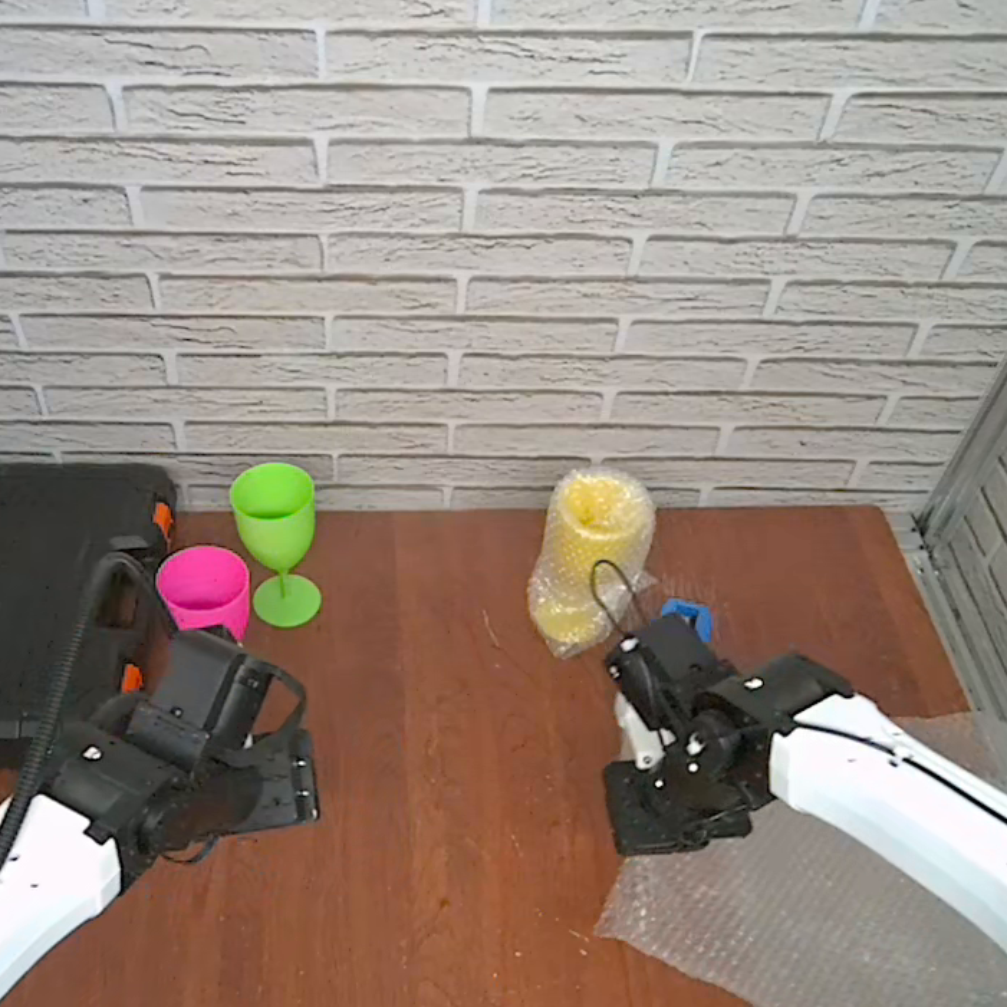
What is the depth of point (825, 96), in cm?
89.3
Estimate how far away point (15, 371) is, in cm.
111.8
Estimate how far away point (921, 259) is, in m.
1.02
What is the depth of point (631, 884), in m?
0.83
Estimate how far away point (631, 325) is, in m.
1.08
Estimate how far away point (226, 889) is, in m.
0.94
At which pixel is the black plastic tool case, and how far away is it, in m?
(7, 618), 1.039 m
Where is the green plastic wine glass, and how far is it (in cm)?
(276, 504), 104.3 cm
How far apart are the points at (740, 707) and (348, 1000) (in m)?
0.45
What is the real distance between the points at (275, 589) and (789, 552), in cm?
59.9
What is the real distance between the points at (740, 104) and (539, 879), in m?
0.70
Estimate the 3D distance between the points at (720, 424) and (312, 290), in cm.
48.4
